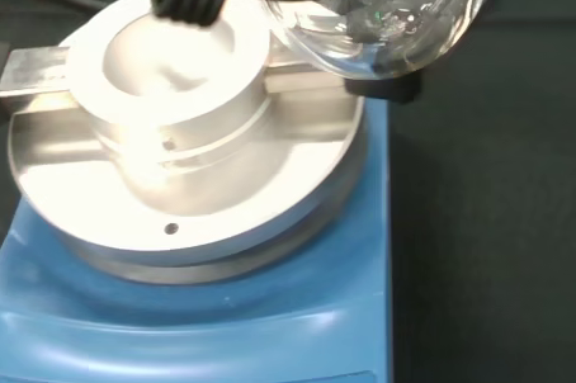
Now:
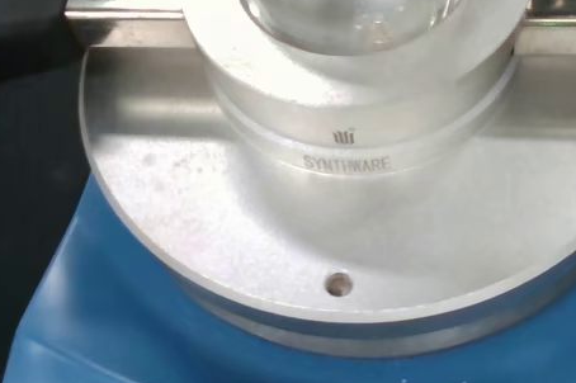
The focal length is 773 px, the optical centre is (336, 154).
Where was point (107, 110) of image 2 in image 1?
[27, 152]
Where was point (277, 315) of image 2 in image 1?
[137, 251]
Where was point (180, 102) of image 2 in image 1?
[74, 142]
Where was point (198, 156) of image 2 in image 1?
[86, 171]
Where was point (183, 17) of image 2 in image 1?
[68, 88]
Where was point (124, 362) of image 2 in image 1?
[47, 309]
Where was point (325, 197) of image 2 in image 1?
[165, 184]
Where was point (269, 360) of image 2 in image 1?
[142, 297]
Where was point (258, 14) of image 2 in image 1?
[114, 81]
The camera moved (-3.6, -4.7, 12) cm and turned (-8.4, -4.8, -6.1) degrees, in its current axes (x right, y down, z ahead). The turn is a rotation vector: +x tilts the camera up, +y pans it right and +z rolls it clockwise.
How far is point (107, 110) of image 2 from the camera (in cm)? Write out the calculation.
Same point in image 1: (27, 152)
Lens distortion: small
Corrected for the turn = (27, 152) rotated by (8.4, 4.8, 6.1) degrees = (104, 11)
Shift in y = 11 − 110 = -99 px
Pixels from centre = 11 − 154 = -143 px
Depth = (focal length × move down − pixels from centre × move ahead) / shift = (773 × (-4.7) − (-143) × 12) / (-99) = (-3633.1 − (-1716)) / (-99) = -1917.1 / (-99) = 19.4 cm
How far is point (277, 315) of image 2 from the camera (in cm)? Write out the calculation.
Same point in image 1: (137, 251)
Lens distortion: small
Corrected for the turn = (137, 251) rotated by (8.4, 4.8, 6.1) degrees = (203, 119)
Shift in y = 119 − 315 = -196 px
Pixels from centre = 119 − 154 = -35 px
Depth = (focal length × move down − pixels from centre × move ahead) / shift = (773 × (-4.7) − (-35) × 12) / (-196) = (-3633.1 − (-420)) / (-196) = -3213.1 / (-196) = 16.4 cm
